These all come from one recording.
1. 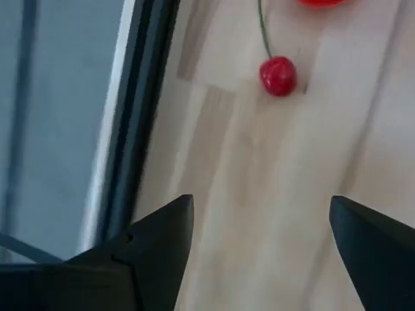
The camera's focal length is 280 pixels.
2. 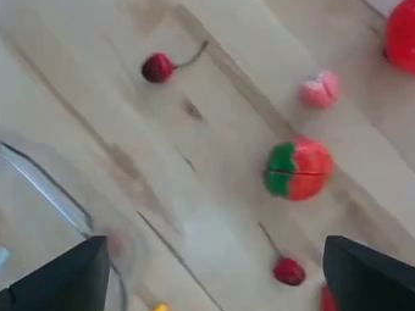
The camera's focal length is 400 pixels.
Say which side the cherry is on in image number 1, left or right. Right.
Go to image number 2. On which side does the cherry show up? Right.
